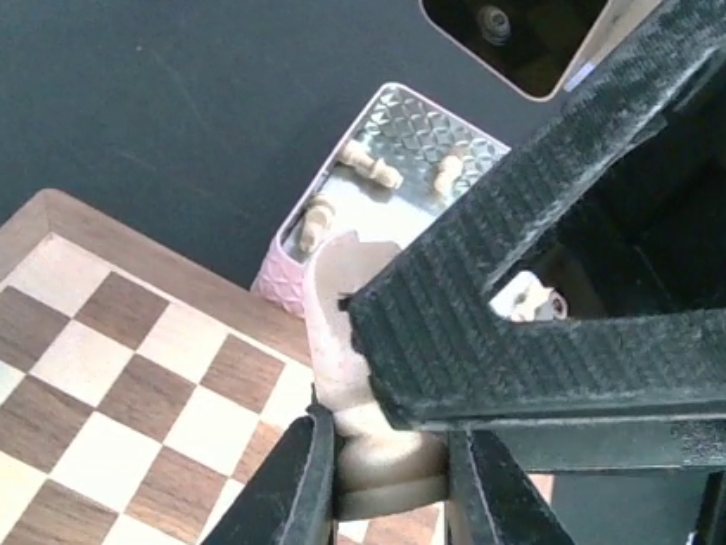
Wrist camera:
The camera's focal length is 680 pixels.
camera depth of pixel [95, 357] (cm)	29.3
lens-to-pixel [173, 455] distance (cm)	28.3
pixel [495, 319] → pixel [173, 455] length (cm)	23.5
